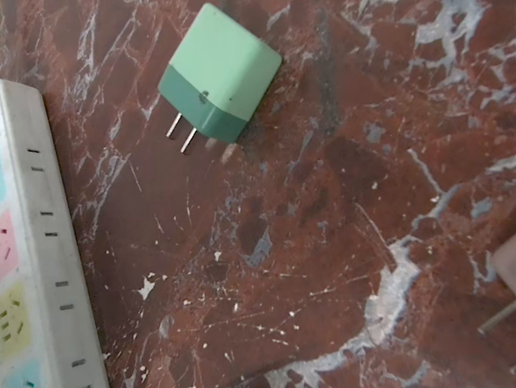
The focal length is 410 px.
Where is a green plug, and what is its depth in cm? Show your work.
Pixel: (222, 69)
Endpoints: (169, 62), (253, 112)
Size in the image = √((253 - 169)² + (112 - 62)²) = 98 px
Real size ≈ 4.4 cm
Depth = focal length × real size / size in the image = 410 × 4.4 / 98 = 18.4 cm
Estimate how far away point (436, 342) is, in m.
0.148
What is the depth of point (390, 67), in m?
0.167
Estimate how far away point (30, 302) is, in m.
0.225
